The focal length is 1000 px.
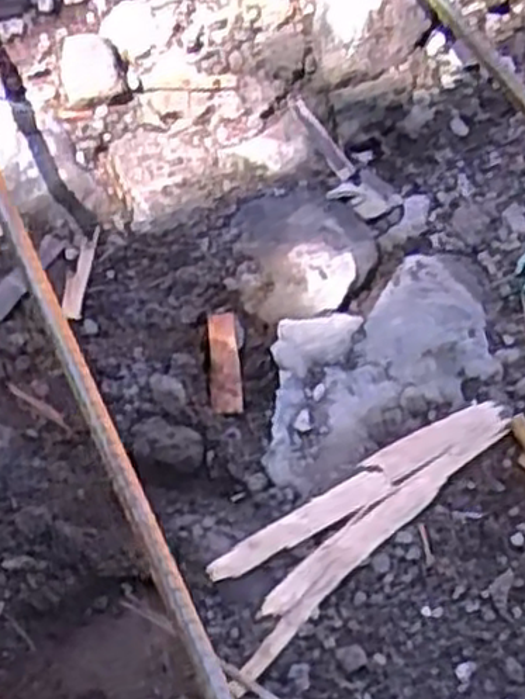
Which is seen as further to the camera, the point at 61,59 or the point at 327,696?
the point at 61,59

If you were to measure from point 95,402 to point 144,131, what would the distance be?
0.219m

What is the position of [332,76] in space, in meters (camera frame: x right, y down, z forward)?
(0.041, -0.161, 0.582)

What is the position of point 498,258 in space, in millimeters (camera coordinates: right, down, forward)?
(131, -51, 553)

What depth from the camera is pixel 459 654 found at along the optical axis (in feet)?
1.576

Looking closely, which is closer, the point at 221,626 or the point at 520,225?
the point at 221,626

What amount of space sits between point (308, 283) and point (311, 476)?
102mm

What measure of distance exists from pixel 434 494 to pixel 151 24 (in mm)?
328

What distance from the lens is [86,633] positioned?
1.642 feet

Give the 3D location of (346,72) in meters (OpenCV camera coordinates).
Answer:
(0.050, -0.163, 0.581)

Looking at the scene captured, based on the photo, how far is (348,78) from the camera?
0.582 meters

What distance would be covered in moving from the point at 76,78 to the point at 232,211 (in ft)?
0.421

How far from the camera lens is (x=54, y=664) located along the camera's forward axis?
1.617 feet

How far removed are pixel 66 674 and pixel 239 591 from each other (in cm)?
9.4

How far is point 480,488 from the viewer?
20.08 inches

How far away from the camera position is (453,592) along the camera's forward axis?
49.2 cm

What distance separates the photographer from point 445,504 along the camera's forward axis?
507mm

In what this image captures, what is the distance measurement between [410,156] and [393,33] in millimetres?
75

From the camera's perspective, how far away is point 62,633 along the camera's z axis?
50.0 cm

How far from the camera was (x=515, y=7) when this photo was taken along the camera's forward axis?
23.79 inches

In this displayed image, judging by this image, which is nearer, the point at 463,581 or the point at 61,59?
the point at 463,581

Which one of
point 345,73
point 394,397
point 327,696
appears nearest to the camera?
point 327,696

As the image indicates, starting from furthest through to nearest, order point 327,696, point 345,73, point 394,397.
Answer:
point 345,73
point 394,397
point 327,696
